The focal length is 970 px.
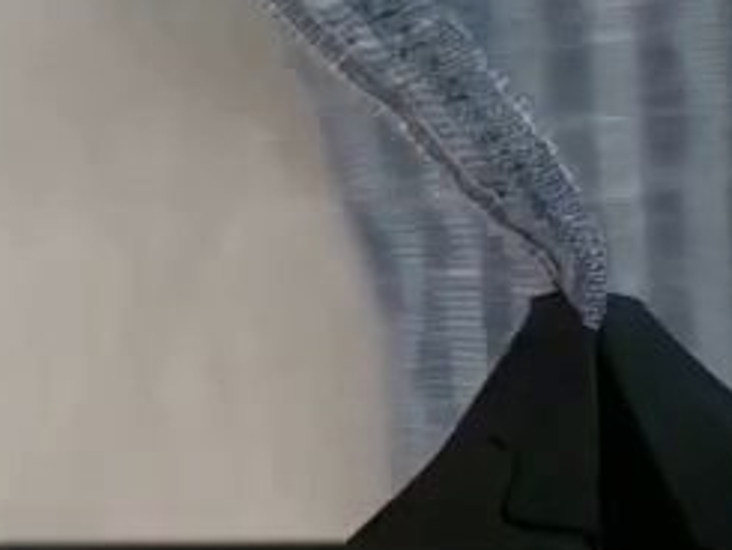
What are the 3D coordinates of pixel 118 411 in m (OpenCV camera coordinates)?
(-0.040, 0.022, 0.170)

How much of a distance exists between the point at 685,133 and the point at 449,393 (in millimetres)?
62

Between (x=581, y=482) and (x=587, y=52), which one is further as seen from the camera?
(x=587, y=52)

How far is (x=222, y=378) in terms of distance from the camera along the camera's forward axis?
6.75 inches

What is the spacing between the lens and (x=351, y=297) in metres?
0.168

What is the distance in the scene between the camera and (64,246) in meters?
0.160

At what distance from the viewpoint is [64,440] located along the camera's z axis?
0.556 feet

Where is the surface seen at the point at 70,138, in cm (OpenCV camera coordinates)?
(-4.5, -2.1, 15.6)

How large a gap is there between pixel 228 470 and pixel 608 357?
4.07 inches

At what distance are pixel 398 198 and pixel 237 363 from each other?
1.56 inches

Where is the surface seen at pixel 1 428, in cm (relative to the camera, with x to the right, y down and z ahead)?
(-5.8, 2.4, 16.7)

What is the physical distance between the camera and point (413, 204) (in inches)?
6.33

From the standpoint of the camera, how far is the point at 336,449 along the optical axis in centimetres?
17.7

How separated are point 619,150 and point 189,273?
0.251 feet

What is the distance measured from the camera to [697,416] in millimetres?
74

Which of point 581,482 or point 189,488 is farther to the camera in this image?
point 189,488

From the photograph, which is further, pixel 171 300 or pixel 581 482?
pixel 171 300

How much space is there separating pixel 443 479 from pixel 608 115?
0.113 m

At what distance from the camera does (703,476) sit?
66mm

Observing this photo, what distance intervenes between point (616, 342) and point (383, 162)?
0.250 ft

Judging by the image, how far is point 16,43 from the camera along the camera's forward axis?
150 millimetres
